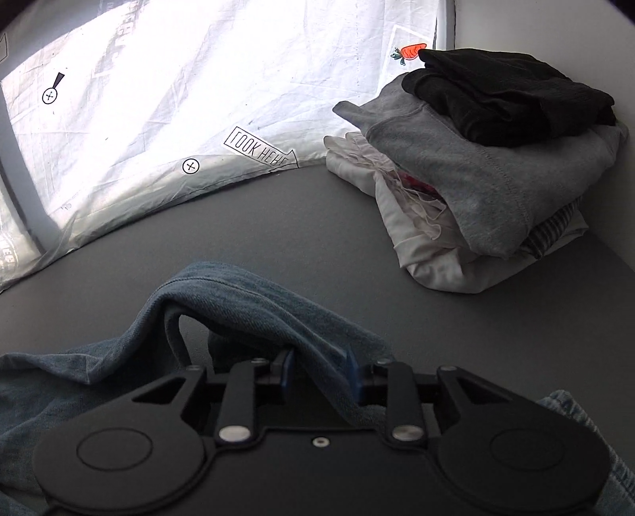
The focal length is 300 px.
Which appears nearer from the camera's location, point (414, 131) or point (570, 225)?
point (414, 131)

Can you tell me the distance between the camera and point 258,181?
46.7cm

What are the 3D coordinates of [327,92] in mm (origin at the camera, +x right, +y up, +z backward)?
(6, 319, -444)

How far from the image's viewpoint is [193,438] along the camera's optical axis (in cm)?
5.1

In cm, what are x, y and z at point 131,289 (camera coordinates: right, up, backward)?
(-23.3, -1.7, -30.4)

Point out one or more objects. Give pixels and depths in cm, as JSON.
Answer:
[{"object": "white printed sheet", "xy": [179, 99], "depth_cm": 35.5}, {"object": "grey table", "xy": [298, 230], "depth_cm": 35.6}]

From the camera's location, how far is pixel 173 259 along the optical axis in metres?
0.34

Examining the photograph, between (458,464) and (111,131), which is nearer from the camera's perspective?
(458,464)

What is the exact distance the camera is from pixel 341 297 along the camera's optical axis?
0.904 ft

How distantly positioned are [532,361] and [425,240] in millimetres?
153

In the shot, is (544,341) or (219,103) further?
(219,103)

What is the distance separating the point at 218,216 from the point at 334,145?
8.22 inches

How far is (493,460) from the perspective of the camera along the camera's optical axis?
0.04 m

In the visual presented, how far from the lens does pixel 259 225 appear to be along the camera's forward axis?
37.4 centimetres

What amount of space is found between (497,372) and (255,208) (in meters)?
0.36

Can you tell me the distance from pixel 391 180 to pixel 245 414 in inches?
12.55

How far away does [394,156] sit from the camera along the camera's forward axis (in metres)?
0.25

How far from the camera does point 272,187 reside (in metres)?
0.45
